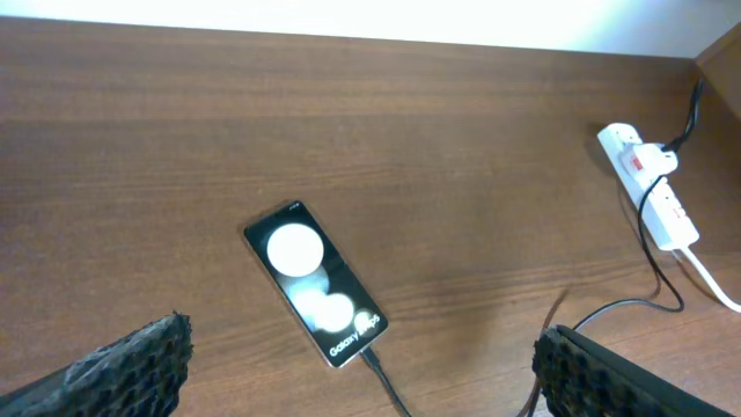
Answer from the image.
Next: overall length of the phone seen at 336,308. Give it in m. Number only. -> 0.164
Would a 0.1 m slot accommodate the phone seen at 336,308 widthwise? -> yep
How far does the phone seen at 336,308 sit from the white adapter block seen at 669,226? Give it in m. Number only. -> 0.486
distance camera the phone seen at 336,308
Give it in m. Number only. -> 0.370
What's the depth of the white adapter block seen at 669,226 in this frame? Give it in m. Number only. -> 0.525
